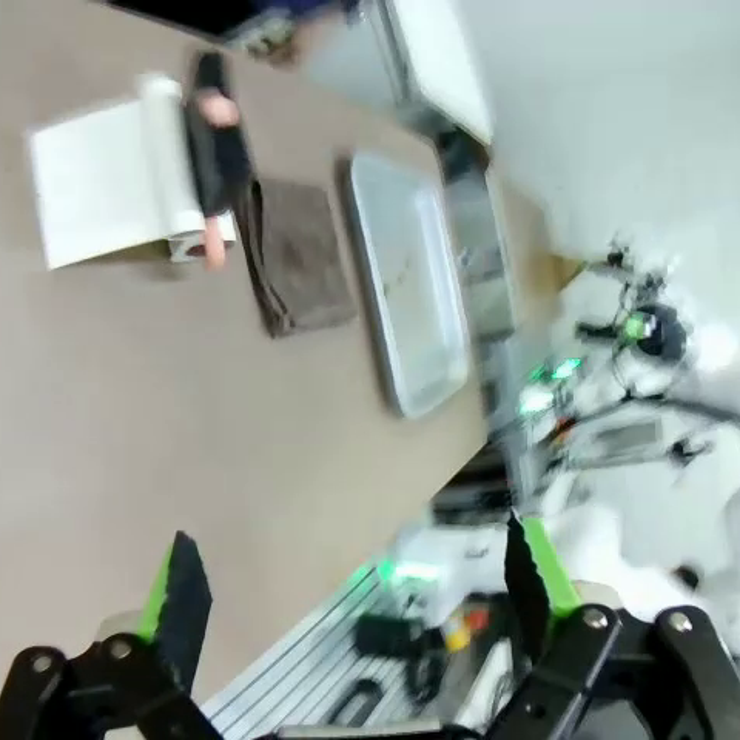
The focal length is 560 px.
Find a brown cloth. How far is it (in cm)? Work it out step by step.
Pixel: (282, 216)
Edge pixels: (275, 180), (311, 329)
Apparent span = √((311 - 275)² + (329 - 180)²) = 153 px
Real span ≈ 16.4 cm
Distance from the camera = focal length · real span / apparent span = 560 · 16.4 / 153 = 60.0 cm
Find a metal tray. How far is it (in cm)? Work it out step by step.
Pixel: (403, 235)
Edge pixels: (389, 160), (435, 407)
Apparent span = √((435 - 389)² + (407 - 160)²) = 251 px
Real span ≈ 37.7 cm
Distance from the camera = focal length · real span / apparent span = 560 · 37.7 / 251 = 84.1 cm
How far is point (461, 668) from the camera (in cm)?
109.4
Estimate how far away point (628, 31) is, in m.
2.419
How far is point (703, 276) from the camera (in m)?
3.011
